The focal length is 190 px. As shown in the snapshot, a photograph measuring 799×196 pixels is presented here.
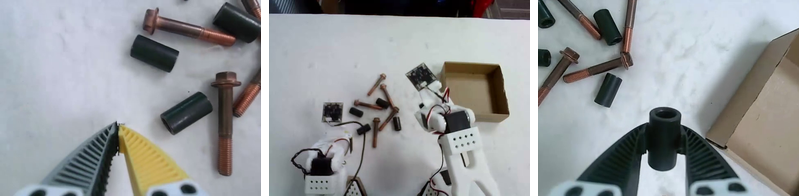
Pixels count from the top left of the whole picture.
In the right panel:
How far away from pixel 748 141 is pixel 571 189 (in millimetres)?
205

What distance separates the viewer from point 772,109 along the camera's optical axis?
23.3cm

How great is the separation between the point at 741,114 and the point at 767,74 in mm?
48

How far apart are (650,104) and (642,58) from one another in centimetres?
5.3

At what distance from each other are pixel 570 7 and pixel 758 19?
0.213 metres

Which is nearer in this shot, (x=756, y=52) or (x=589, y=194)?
(x=589, y=194)

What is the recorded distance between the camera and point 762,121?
0.760 feet

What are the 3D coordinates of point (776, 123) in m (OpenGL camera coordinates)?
(0.130, -0.031, -0.233)

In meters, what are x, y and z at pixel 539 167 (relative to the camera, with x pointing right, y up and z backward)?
(-0.136, -0.074, -0.205)

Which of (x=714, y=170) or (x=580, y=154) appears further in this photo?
(x=580, y=154)

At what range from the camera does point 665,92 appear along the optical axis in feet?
0.727

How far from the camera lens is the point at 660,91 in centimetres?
22.1

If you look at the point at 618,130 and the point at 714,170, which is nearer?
the point at 714,170

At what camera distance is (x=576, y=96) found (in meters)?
0.212

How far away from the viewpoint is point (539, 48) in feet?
0.685

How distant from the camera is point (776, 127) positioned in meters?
0.233

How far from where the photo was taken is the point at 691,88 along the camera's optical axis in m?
0.225
